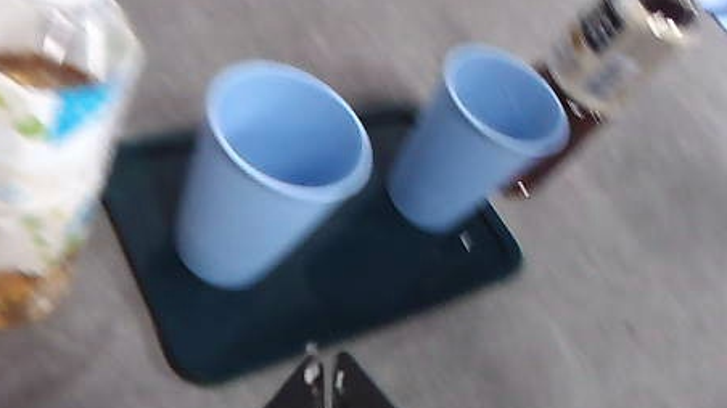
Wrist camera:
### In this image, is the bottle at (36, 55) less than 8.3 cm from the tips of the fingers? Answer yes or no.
No

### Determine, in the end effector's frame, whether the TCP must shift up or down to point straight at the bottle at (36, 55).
up

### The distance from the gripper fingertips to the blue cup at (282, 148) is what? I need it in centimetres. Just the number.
29.0

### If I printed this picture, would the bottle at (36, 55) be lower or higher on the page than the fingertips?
Higher

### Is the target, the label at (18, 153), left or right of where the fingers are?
left

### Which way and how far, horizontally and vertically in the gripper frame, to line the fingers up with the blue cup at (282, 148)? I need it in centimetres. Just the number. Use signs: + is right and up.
[-2.7, -4.3]

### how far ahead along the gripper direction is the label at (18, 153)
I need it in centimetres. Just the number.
13.8

